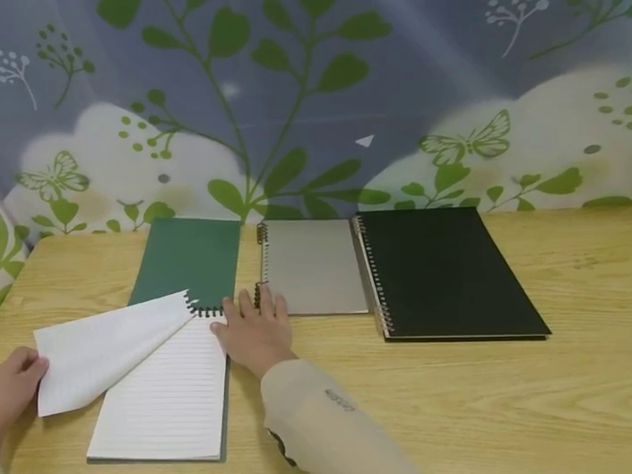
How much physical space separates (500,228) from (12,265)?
0.756 metres

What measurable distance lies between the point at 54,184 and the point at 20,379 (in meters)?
0.356

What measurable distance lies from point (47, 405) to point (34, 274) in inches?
12.19

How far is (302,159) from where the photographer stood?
0.663 meters

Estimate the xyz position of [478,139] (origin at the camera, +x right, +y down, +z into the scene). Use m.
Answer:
(0.208, -0.143, 0.652)

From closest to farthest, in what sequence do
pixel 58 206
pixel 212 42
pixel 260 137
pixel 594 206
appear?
pixel 212 42 < pixel 260 137 < pixel 58 206 < pixel 594 206

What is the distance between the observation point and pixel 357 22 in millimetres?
522

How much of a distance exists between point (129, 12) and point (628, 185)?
0.729 m

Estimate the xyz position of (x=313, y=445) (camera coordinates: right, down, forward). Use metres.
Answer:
(-0.003, 0.181, 0.356)

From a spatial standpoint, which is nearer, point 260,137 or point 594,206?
point 260,137

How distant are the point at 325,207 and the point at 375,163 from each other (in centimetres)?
10.8

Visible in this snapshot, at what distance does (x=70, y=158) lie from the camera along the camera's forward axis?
2.094 feet

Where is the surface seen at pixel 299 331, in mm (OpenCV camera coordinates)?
(-22, 134, 577)

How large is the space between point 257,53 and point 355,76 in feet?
0.401

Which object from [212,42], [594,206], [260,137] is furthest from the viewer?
[594,206]

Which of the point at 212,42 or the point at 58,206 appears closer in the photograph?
the point at 212,42

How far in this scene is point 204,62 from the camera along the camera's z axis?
1.781 feet

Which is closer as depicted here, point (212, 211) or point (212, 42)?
point (212, 42)

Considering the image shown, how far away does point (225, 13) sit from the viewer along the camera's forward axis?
19.96 inches

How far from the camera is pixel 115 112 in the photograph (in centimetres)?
58.2

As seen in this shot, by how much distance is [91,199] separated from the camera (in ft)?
2.263

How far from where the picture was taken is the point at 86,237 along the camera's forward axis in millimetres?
729

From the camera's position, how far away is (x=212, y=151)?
64.0 centimetres
